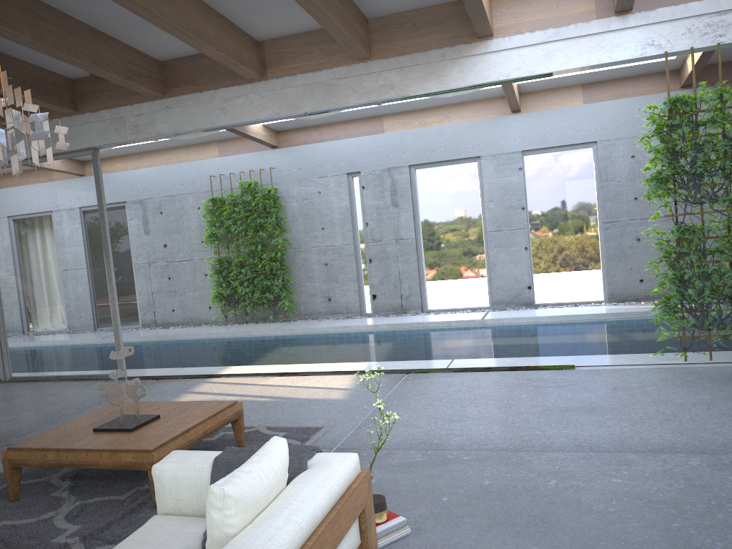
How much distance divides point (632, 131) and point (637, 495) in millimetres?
7489

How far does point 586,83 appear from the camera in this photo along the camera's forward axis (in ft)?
31.7

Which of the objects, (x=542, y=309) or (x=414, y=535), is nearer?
(x=414, y=535)

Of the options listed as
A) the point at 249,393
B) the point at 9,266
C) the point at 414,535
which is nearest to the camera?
the point at 414,535

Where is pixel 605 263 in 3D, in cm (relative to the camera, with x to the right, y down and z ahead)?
(368, -17, 977)

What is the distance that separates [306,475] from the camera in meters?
2.53

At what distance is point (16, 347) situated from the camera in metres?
8.04

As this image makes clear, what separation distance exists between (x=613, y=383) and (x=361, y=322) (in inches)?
214

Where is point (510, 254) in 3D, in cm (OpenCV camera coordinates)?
(231, -33, 1015)

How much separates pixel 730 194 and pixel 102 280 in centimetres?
662

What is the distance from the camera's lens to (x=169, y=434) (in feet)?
12.7

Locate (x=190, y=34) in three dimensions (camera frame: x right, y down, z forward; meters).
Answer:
(-1.46, -2.00, 5.29)

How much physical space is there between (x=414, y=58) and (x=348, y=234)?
514 cm

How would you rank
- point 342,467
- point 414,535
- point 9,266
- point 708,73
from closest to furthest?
point 342,467, point 414,535, point 9,266, point 708,73

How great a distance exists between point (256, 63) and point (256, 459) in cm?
498

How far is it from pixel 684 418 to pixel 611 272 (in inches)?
226

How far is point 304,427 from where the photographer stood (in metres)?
4.89

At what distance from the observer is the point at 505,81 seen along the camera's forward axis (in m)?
5.89

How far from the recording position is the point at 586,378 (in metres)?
5.57

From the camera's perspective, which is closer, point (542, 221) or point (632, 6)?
point (632, 6)

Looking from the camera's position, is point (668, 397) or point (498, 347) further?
point (498, 347)

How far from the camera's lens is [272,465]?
7.84ft

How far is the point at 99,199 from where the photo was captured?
745 centimetres
